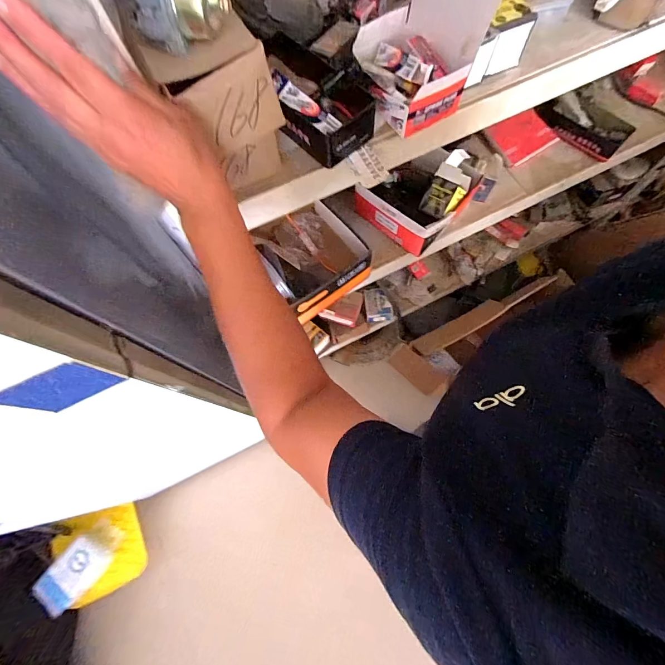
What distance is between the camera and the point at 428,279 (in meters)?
1.223

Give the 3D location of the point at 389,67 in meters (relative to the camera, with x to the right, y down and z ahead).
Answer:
(0.075, -0.348, 0.448)

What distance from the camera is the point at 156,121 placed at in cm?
26.1

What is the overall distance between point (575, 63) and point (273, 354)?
615 mm

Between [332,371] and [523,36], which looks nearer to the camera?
[523,36]

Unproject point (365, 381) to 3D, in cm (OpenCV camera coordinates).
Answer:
(13.0, 19.4, 135.6)

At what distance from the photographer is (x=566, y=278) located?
1.114 meters

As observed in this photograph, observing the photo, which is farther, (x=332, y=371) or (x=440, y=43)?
(x=332, y=371)

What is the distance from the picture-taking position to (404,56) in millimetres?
429

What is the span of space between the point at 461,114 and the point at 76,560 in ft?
4.979

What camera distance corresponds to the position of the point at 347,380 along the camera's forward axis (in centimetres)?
133.3

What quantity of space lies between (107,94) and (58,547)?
4.429 feet

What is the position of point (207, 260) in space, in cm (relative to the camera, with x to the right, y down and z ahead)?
(-11.6, -6.7, 31.7)

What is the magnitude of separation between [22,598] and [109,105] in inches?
55.95

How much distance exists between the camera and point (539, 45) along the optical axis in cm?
49.5

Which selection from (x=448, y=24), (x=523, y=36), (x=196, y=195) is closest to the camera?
(x=196, y=195)

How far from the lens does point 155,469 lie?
115.1 centimetres

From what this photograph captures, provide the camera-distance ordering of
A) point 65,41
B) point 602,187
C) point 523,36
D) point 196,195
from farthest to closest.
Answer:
point 602,187, point 523,36, point 196,195, point 65,41

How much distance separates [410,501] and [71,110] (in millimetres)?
357

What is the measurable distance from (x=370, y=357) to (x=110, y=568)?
1.123m

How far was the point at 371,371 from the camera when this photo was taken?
1.378 meters

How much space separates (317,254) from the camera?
0.776m

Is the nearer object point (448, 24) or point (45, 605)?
point (448, 24)
